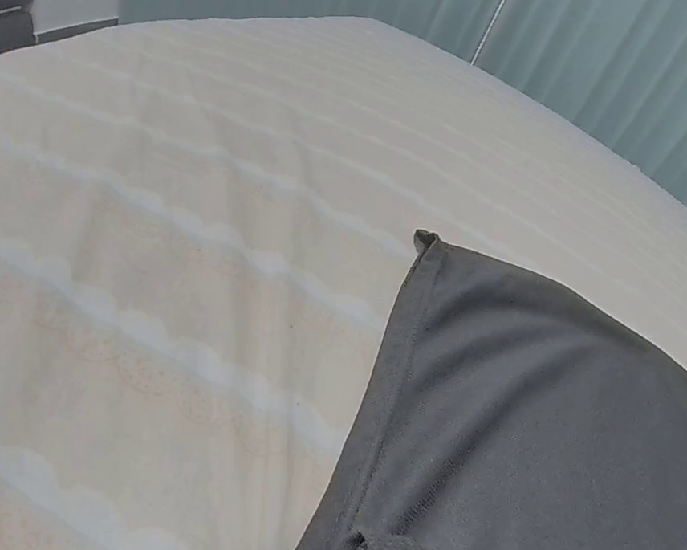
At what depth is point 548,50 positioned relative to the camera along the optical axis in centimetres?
132.6

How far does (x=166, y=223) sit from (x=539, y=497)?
0.798 ft

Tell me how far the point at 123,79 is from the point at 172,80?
4.7 centimetres

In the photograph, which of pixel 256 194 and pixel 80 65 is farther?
pixel 80 65

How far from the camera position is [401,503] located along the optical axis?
0.15 m

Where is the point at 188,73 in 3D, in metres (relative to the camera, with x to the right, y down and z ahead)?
(-0.162, -0.216, 0.426)

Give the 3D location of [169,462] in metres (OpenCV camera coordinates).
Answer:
(-0.066, 0.066, 0.138)

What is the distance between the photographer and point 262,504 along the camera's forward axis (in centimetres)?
13.6

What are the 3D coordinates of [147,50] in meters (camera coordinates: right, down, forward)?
(-0.229, -0.273, 0.462)

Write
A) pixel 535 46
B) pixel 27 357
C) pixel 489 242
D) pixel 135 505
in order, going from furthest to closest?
pixel 535 46, pixel 489 242, pixel 27 357, pixel 135 505

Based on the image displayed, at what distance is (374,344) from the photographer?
213mm

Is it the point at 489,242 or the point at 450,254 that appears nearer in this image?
the point at 450,254

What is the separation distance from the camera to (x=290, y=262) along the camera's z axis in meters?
0.24

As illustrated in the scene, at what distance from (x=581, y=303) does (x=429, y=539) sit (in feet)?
0.78

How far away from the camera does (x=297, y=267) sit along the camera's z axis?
0.24 metres

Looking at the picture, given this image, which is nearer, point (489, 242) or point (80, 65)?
point (489, 242)

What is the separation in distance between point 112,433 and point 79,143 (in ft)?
0.75

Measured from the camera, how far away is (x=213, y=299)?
0.20m

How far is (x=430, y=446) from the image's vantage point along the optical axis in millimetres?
170

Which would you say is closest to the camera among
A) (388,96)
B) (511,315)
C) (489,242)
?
(511,315)

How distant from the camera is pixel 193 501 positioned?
13.0 cm

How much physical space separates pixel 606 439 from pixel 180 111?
1.317 feet
